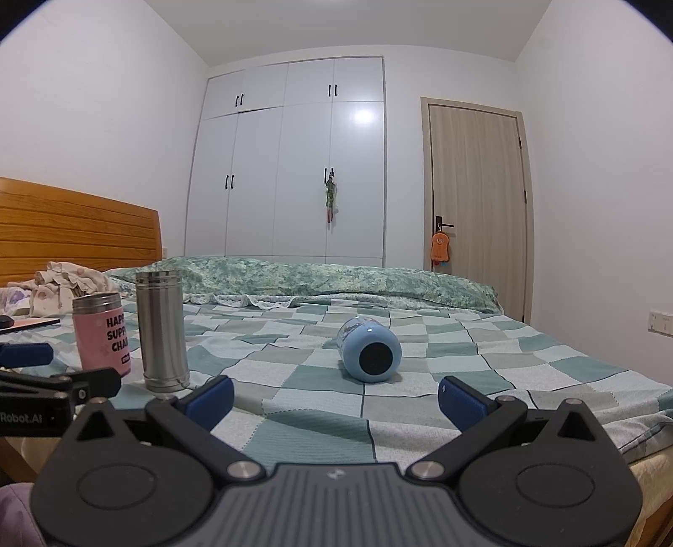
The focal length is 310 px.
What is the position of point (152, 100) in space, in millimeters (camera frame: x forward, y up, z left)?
(1721, 1577, 1451)

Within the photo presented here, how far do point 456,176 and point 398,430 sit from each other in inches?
94.40

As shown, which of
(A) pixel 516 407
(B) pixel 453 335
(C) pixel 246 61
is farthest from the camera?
(C) pixel 246 61

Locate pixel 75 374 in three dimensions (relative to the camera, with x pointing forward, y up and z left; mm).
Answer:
(121, -38, 143)

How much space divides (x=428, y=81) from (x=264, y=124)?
1482 mm

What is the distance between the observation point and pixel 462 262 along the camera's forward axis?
2239mm

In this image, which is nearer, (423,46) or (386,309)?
(386,309)

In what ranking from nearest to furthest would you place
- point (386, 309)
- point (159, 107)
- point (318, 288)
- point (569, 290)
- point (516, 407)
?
point (516, 407) < point (386, 309) < point (318, 288) < point (569, 290) < point (159, 107)

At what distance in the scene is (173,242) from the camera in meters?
2.352

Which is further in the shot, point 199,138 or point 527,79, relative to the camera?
point 199,138

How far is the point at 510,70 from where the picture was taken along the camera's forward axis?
6.543ft

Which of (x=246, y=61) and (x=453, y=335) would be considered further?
(x=246, y=61)

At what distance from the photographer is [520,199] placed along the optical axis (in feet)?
6.973

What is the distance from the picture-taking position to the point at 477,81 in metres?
2.063

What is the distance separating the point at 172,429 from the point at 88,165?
2.141 m

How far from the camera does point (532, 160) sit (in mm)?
2061

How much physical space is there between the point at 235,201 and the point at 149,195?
0.741m

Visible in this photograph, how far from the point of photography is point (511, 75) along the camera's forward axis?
6.561 ft

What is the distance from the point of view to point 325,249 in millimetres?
2365

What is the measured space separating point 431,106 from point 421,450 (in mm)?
2702

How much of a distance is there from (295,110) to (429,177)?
4.175 ft

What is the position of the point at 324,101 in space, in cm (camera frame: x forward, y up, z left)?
(225.8, 172.0, 12.7)

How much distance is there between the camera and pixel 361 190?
2.291 metres
